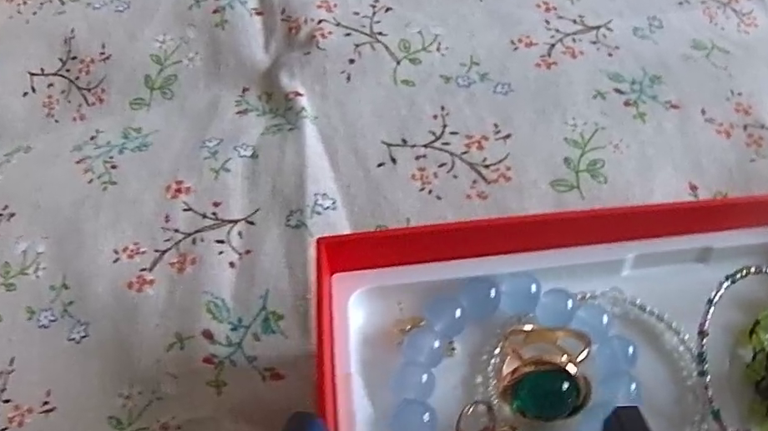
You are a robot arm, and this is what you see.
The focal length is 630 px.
For the green stone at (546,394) to be deleted by the crop, which half of the frame should be trimmed off, left or right?

Right

In the picture, is moving to the green stone from the centre a move towards or away from the right edge?

Towards

